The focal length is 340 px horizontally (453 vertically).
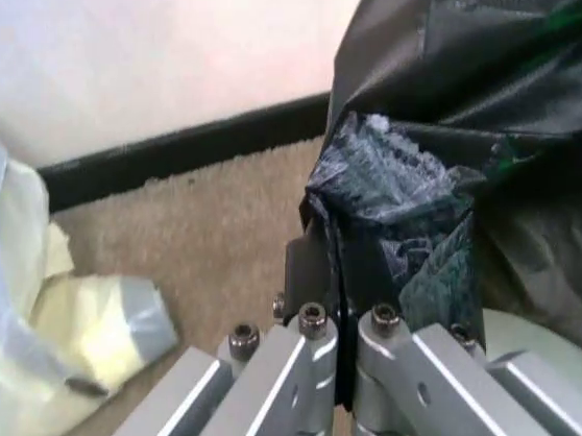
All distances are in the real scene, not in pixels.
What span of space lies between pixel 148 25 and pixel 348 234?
0.343m

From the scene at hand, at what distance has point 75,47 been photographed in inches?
14.42

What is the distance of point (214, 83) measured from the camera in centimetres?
42.7

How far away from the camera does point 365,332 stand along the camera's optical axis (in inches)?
3.47

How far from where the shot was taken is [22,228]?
0.302 m

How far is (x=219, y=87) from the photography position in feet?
1.414

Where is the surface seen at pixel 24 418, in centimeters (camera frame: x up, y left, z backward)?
(-11.9, 21.0, -26.7)

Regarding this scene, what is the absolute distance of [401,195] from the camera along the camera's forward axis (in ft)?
0.410

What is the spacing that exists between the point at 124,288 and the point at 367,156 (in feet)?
0.955

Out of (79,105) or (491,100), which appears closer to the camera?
(491,100)

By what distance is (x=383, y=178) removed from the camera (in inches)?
4.97

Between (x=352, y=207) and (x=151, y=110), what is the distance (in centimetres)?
36.8

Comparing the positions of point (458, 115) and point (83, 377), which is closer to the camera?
point (458, 115)

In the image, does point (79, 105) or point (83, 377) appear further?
point (79, 105)

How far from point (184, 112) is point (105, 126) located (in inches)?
3.72

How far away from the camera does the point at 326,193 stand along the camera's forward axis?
0.433ft

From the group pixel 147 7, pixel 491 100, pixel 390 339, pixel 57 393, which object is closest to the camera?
pixel 390 339

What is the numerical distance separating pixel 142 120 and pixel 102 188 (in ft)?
0.307

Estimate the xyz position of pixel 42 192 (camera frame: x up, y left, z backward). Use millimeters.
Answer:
(20, 256, -351)

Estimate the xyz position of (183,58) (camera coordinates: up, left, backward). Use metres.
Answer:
(0.139, 0.126, -0.401)

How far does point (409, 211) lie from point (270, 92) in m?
0.358

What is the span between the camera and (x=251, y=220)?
0.431m

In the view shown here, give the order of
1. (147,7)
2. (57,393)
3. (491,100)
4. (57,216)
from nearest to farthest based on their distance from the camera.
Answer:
(491,100) < (57,393) < (147,7) < (57,216)
